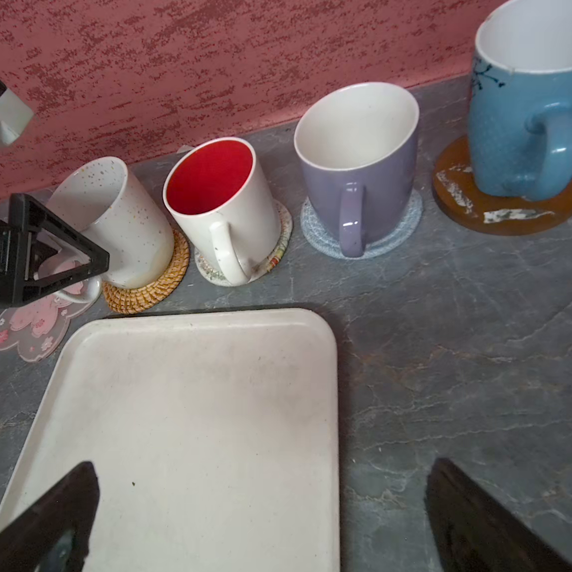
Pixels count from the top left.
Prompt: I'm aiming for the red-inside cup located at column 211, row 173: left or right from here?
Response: left

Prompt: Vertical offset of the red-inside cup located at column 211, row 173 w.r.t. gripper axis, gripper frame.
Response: up by 1.5 in

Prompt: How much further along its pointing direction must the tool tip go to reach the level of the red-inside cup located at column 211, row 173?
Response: 10.3 in

